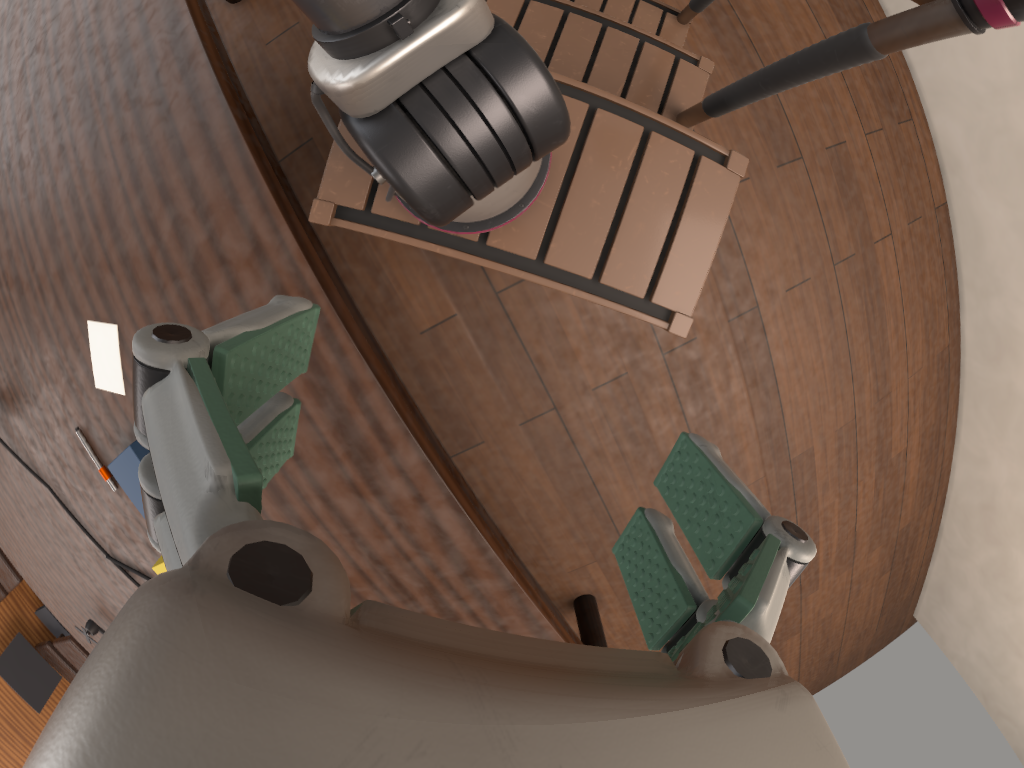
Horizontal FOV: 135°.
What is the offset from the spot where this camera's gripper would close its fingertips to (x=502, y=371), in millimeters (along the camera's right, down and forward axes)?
(-23, -60, 1317)

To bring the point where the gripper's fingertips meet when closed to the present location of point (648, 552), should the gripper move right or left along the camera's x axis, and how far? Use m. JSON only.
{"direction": "right", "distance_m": 0.050}

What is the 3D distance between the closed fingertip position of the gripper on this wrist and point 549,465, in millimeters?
1485

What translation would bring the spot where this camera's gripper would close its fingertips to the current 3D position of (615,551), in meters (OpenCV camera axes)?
(0.045, 0.040, 0.013)

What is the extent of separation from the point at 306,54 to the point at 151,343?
1.576 m

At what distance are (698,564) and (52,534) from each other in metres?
2.577

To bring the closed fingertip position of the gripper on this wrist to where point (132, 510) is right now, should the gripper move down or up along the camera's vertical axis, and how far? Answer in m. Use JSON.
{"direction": "down", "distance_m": 0.271}

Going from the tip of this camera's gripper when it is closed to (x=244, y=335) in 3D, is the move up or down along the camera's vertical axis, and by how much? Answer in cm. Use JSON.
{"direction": "up", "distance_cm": 2.8}

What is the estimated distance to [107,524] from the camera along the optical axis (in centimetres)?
71.2

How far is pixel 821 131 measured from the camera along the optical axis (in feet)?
3.806

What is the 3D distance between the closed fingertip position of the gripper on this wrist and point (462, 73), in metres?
0.216

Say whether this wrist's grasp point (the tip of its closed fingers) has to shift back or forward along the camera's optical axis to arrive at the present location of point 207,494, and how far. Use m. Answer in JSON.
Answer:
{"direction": "back", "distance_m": 0.086}

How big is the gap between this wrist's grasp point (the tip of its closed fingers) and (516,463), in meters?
1.467

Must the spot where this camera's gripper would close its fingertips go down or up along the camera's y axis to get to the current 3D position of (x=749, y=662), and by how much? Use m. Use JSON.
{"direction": "down", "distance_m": 0.017}

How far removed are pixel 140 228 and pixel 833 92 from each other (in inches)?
85.02

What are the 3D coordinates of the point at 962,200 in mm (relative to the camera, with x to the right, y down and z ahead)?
(2144, -873, 1124)

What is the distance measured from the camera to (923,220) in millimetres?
1268

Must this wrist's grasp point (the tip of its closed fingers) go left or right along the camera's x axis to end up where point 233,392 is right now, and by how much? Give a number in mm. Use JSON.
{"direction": "left", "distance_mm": 47}

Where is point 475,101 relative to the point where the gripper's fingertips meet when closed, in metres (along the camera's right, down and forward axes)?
(-0.013, -0.183, 0.088)

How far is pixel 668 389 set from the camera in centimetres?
149.4
